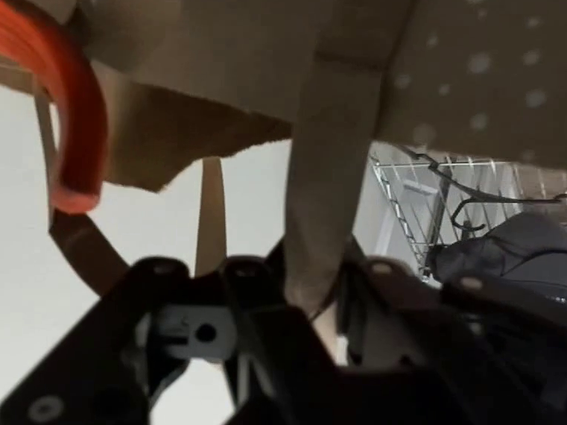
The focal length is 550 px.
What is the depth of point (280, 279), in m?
0.133
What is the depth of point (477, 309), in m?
0.117
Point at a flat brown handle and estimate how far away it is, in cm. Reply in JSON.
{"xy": [326, 169], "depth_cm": 12.5}
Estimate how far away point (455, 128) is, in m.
0.112
